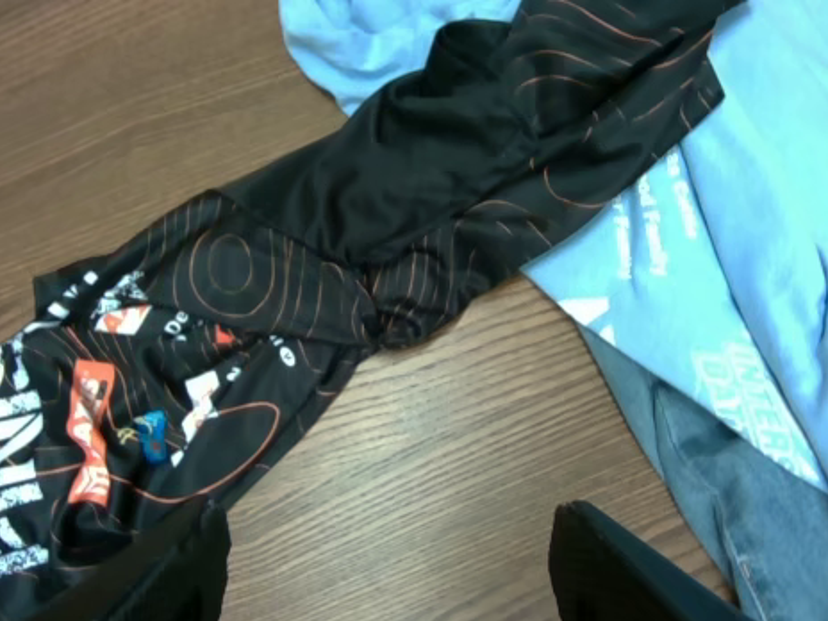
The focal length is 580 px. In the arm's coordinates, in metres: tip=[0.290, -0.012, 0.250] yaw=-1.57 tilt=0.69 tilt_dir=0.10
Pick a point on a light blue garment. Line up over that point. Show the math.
Light blue garment: at (827, 172)
Where the gripper would land: (422, 486)
Error right in the image ≈ 0.229 m
Error up in the image ≈ 0.173 m
Image right, in the arm's axes = (cos(yaw), sin(yaw)) = (cos(-1.57), sin(-1.57)) = (0.001, -1.000)
Image up, in the arm's axes = (-sin(yaw), cos(yaw)) = (1.000, 0.001)
Move = error right · image right + error up · image up = 0.229 · (0.001, -1.000) + 0.173 · (1.000, 0.001) = (0.173, -0.229) m
Target = tip + move = (0.290, -0.012) + (0.173, -0.229) = (0.463, -0.241) m
Length of the move = √(0.173² + (-0.229)²) = 0.287 m
Lined up before the move (within 0.02 m)? 0.287 ≥ 0.02, so no
